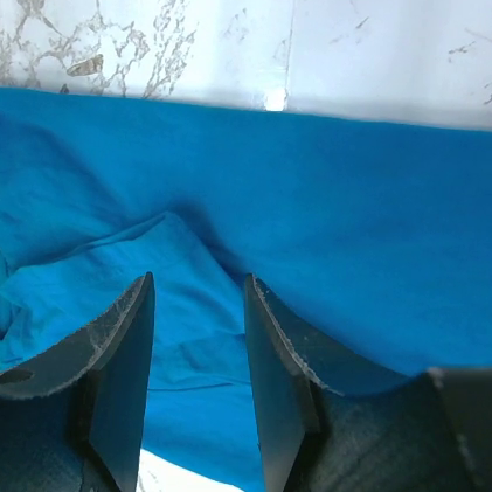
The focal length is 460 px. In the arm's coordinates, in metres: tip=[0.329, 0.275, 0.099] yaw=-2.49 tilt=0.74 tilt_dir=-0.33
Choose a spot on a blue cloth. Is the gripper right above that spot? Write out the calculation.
Blue cloth: pixel (422, 243)
Where the gripper would land: (275, 226)
Gap right in the picture ≈ 0.064 m
Gap up in the picture ≈ 0.000 m
Picture right, in the arm's axes = (cos(yaw), sin(yaw)) = (cos(-2.49), sin(-2.49)) = (-0.795, -0.606)
Picture up, in the arm's axes = (-sin(yaw), cos(yaw)) = (0.606, -0.795)
Move = gap right * picture right + gap up * picture up = 0.064 * (-0.795, -0.606) + 0.000 * (0.606, -0.795) = (-0.051, -0.039) m
Target = tip + move = (0.329, 0.275) + (-0.051, -0.039) = (0.278, 0.236) m
Length of the move = sqrt((-0.051)^2 + (-0.039)^2) = 0.064 m
Lined up (within 0.02 m)? 0.064 >= 0.02, so no
